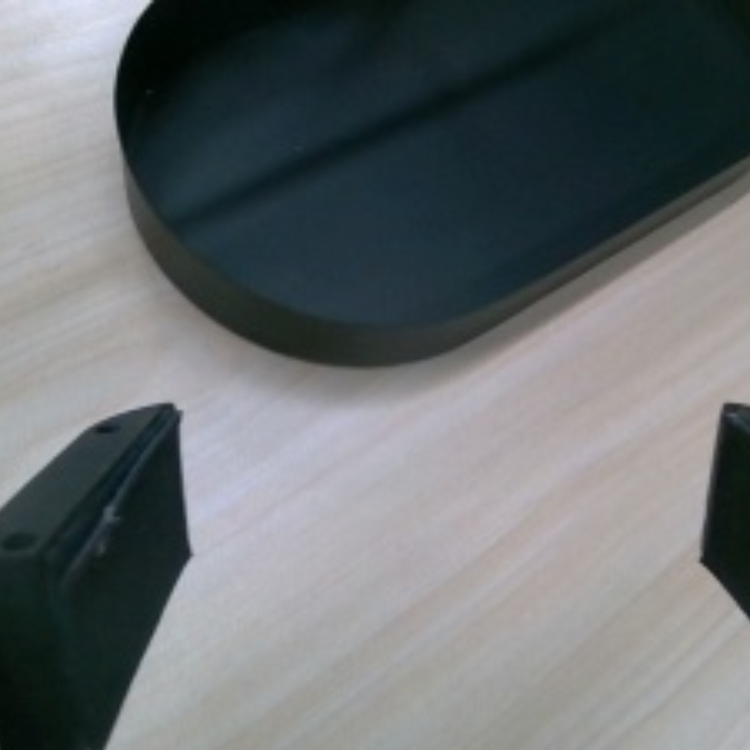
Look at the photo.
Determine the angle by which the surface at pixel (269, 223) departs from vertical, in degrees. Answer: 88°
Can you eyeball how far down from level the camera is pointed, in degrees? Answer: 63°
